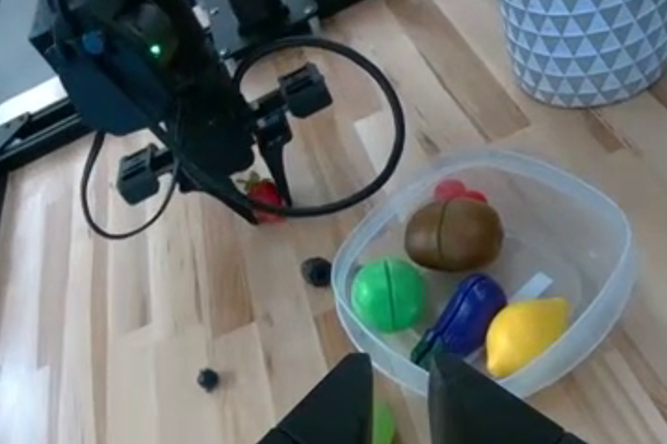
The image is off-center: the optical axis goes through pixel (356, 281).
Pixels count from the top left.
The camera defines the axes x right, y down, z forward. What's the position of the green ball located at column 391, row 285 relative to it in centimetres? (2.2, 0.3, 37.6)
